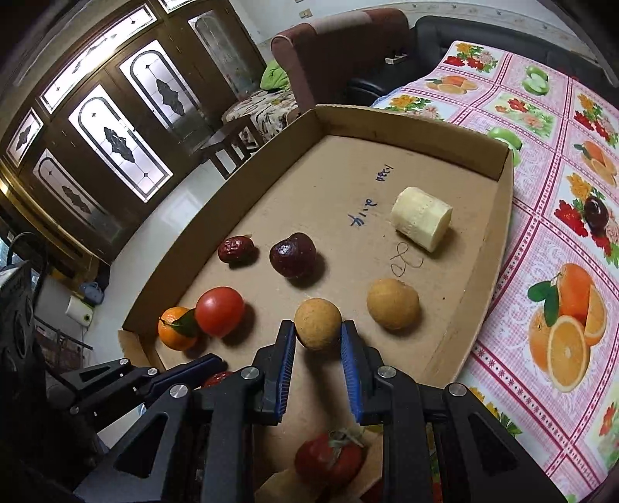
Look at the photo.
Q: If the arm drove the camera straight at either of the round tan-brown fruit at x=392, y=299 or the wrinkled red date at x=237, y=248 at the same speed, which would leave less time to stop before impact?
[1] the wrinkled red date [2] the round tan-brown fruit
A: 2
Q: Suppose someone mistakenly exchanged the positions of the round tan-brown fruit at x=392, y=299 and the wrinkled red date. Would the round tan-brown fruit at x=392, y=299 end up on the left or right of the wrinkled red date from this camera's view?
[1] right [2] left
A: 2
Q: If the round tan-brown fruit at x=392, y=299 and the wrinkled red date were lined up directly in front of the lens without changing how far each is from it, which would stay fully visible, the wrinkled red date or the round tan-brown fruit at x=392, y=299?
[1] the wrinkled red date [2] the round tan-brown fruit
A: 2
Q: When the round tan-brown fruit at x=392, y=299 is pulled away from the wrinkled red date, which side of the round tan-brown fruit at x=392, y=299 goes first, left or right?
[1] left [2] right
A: 2
